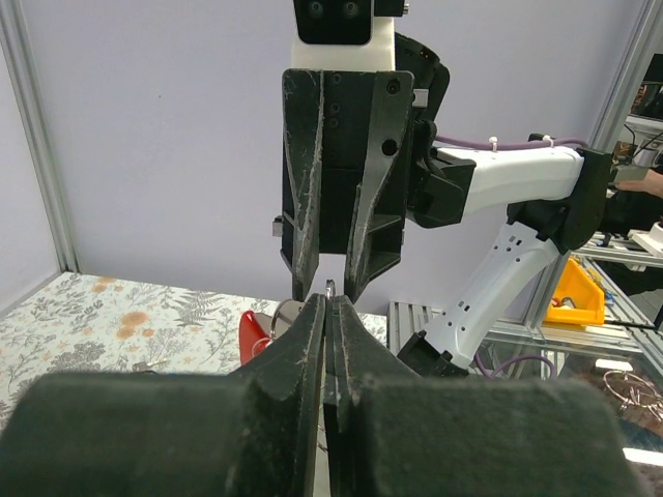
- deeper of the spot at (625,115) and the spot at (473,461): spot at (625,115)
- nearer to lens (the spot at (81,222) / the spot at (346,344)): spot at (346,344)
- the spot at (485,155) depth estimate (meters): 0.385
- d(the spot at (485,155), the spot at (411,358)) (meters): 0.276
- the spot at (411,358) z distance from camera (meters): 0.528
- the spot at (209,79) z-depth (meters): 0.708
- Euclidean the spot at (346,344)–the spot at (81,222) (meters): 0.960
